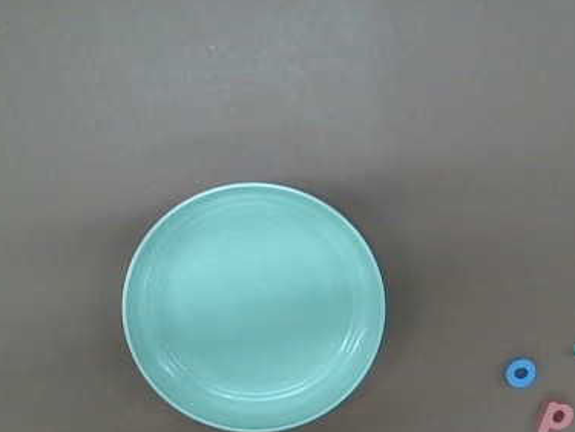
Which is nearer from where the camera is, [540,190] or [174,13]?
[174,13]

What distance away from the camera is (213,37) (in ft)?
1.43

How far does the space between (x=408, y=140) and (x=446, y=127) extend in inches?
1.17

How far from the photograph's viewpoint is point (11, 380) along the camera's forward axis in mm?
469

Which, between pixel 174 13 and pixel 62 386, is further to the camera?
pixel 62 386

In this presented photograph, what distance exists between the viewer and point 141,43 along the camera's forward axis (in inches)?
17.11

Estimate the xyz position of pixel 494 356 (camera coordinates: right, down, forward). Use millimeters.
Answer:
(171, 116, 481)

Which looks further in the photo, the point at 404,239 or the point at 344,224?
the point at 404,239

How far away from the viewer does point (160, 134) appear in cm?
44.5

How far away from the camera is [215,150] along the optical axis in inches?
17.65

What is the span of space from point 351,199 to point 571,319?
207mm

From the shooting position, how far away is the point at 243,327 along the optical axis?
466mm

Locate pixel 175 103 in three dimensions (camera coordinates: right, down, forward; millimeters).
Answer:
(-82, -81, 442)

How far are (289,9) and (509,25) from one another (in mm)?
160

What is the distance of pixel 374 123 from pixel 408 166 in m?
0.04

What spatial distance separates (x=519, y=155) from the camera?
0.46 meters

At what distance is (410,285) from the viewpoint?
0.47 meters

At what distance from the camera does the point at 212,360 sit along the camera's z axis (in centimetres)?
46.8

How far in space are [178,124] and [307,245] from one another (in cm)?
13.2

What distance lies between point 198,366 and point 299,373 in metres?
0.08

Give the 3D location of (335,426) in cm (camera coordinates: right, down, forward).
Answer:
(4.0, 17.7, 48.6)
